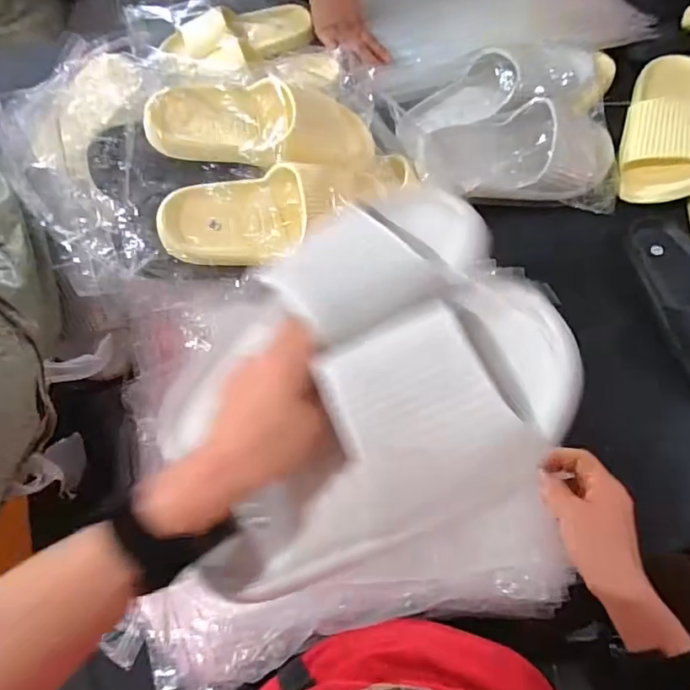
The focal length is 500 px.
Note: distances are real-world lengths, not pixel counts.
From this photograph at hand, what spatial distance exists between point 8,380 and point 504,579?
443 mm

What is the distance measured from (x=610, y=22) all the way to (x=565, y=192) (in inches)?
14.34

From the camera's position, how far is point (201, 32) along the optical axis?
751 millimetres

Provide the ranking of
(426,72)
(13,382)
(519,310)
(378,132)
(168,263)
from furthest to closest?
1. (426,72)
2. (378,132)
3. (168,263)
4. (13,382)
5. (519,310)

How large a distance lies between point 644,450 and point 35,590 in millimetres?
662

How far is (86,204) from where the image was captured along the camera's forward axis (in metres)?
0.550

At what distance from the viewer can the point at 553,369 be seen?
0.289m

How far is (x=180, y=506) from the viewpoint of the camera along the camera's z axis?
0.849 ft

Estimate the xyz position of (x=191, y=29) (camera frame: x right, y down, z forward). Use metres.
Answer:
(-0.234, -0.479, 0.762)

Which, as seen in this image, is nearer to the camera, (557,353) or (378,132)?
(557,353)

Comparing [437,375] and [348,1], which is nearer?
[437,375]

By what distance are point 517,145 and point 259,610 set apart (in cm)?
56.9

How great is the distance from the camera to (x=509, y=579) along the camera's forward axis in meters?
0.457

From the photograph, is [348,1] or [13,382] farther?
[348,1]

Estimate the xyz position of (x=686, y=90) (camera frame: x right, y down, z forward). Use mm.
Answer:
(478, -356, 702)

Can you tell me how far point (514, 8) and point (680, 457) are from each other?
0.685 meters

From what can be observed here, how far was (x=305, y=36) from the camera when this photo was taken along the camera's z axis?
80.2 cm

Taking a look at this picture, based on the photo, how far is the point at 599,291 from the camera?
0.643 meters

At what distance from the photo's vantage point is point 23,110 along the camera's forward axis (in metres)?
0.588

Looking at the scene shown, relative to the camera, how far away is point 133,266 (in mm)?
495

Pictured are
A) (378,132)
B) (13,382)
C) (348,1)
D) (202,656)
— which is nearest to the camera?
(13,382)

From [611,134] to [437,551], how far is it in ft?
1.956

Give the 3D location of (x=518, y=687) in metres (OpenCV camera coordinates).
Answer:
(0.129, 0.254, 0.372)
